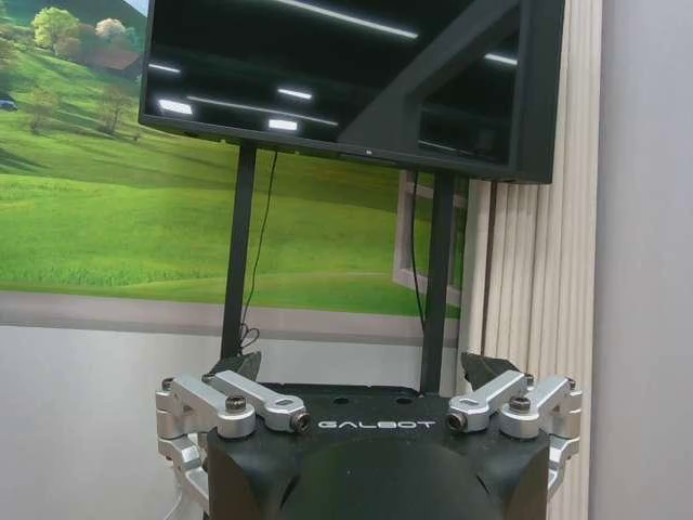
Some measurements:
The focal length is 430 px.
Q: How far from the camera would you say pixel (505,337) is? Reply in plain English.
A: The depth is 1117 mm.
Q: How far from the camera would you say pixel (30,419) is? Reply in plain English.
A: The depth is 1038 mm.
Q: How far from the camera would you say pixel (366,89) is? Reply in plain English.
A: The depth is 942 mm.
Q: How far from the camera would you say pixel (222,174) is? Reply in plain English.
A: The depth is 1126 mm.
